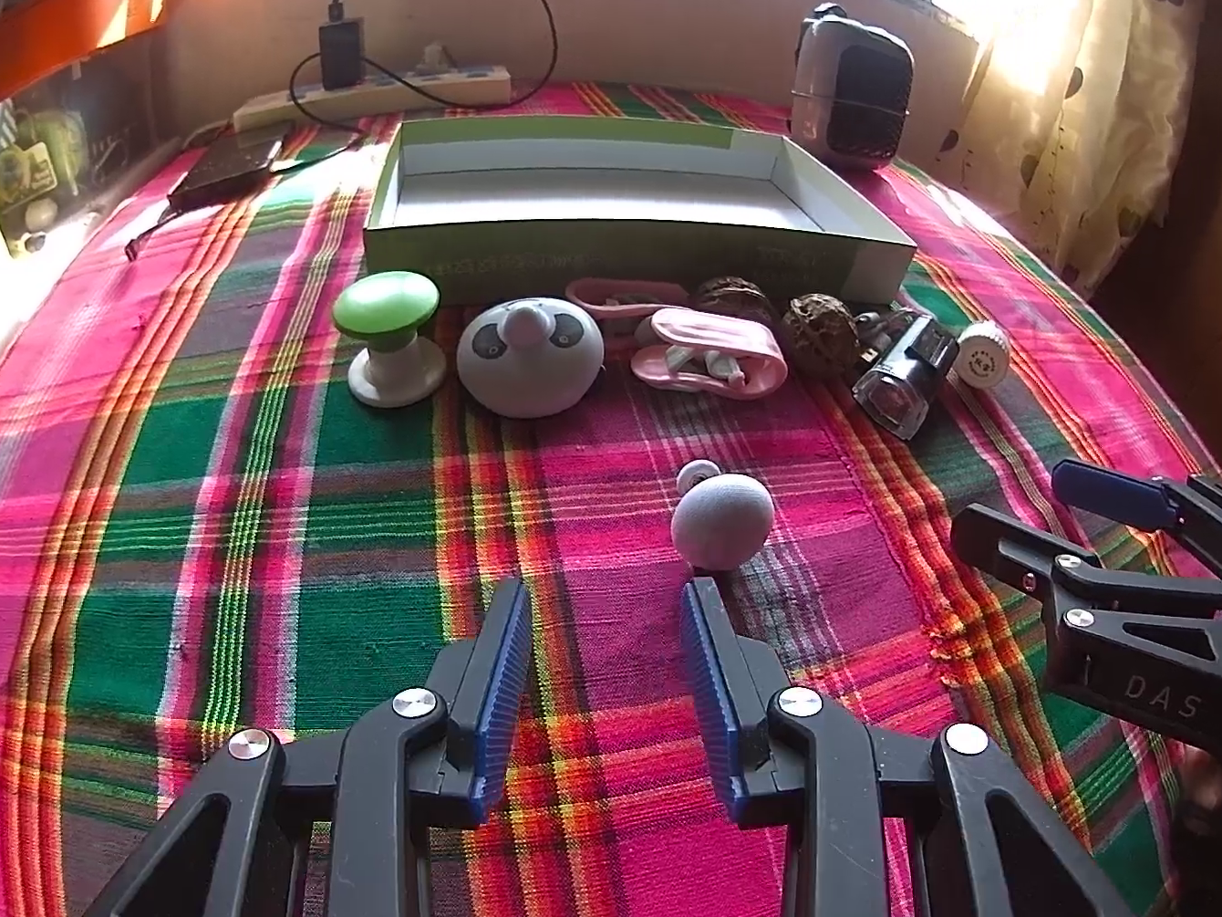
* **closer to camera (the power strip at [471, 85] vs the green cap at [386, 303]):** the green cap
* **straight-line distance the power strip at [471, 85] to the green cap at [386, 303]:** 0.37 m
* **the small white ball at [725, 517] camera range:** 0.13 m
